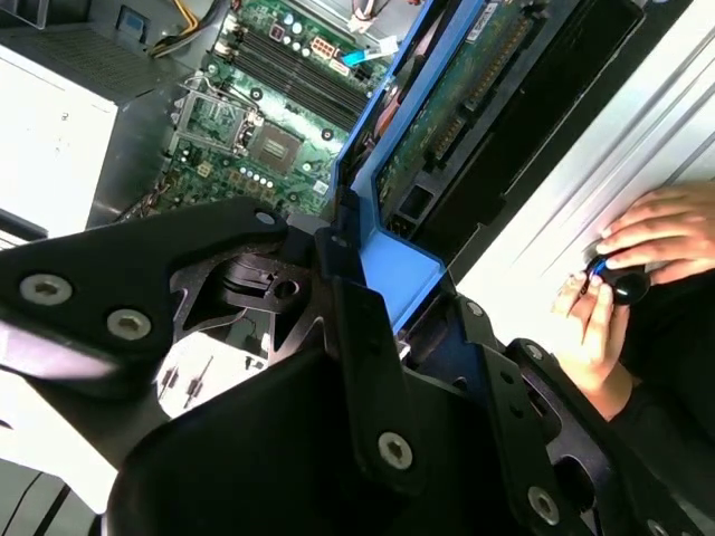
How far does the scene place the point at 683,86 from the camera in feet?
1.356

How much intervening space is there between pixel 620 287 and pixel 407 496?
19.66 inches

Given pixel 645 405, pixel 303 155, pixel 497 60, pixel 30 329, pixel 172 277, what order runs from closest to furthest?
1. pixel 30 329
2. pixel 172 277
3. pixel 497 60
4. pixel 303 155
5. pixel 645 405

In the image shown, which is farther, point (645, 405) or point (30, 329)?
point (645, 405)

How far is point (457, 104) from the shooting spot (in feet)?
0.399

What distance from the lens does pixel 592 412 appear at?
0.106 metres

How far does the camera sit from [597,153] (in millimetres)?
449

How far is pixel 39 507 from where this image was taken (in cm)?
109.5

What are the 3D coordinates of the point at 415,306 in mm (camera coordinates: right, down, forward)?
(18, 12, 134)

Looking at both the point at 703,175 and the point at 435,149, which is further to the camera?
the point at 703,175

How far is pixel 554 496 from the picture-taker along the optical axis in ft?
0.239

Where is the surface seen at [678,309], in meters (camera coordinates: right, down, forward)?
(0.469, 0.064, 0.636)

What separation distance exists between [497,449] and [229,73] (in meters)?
0.408

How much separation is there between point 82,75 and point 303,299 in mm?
273

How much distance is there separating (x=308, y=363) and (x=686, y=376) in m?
0.710

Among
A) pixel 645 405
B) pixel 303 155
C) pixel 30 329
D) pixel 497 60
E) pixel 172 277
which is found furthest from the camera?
pixel 645 405

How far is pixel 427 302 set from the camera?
0.136 meters

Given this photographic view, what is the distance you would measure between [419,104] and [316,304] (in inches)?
3.35

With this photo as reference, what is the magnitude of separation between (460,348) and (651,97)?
441 millimetres

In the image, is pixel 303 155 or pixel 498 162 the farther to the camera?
pixel 303 155

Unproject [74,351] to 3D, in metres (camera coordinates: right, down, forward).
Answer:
(-0.039, 0.012, 0.061)

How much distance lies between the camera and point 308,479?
63 millimetres

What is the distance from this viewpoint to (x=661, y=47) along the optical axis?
398 millimetres
